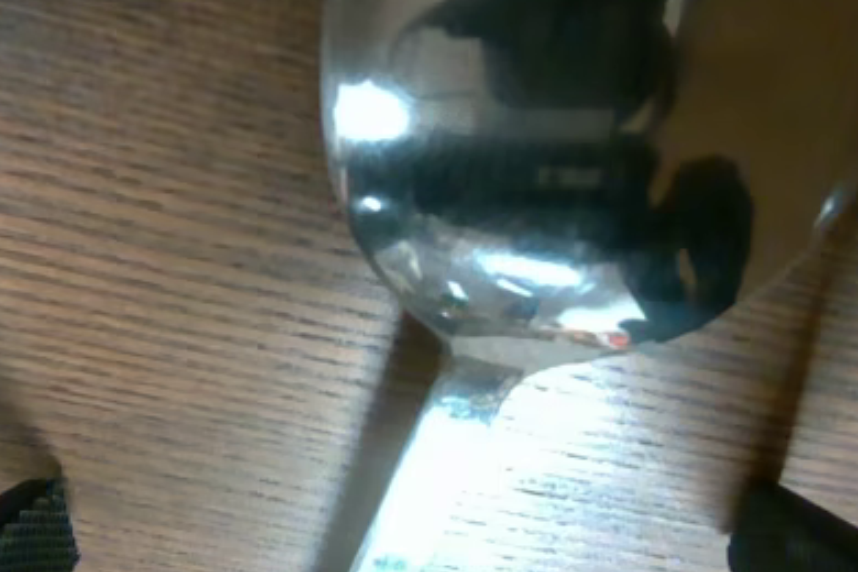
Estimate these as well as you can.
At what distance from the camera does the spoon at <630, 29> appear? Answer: Depth: 5.3 centimetres.
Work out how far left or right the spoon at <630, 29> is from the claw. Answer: About 1.8 centimetres to the right.
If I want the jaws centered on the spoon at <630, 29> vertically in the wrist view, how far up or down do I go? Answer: Roughly 6.4 centimetres up.
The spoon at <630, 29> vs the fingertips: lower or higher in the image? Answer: The spoon at <630, 29> is higher in the image.
